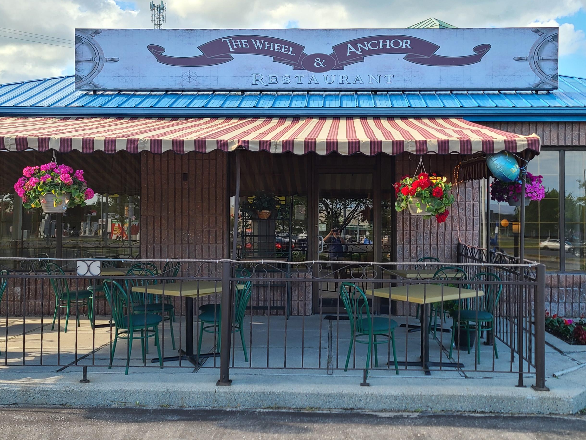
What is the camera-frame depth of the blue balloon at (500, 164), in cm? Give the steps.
Opposite edges: (487, 165), (519, 165)
Real size across the view ≈ 31.5 cm
Size in pixels = 519 − 487 = 32 px
Focal length ≈ 560 px
Distance from the camera = focal length × real size / size in pixels = 560 × 31.5 / 32 = 551.2 cm
